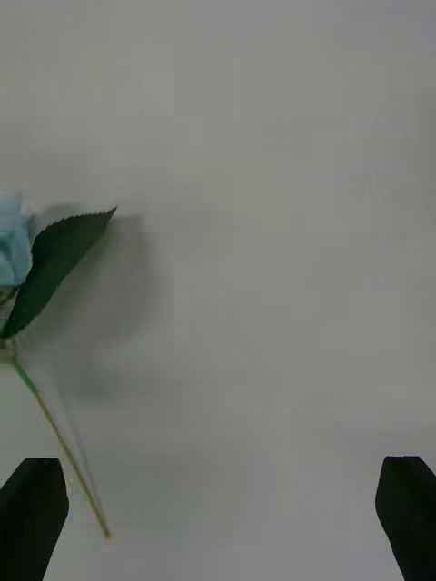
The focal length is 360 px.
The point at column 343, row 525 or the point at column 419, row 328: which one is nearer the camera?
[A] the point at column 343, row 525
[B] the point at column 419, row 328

B

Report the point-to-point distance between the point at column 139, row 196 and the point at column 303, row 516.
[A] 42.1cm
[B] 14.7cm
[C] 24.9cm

C

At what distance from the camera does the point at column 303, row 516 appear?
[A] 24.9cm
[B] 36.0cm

A

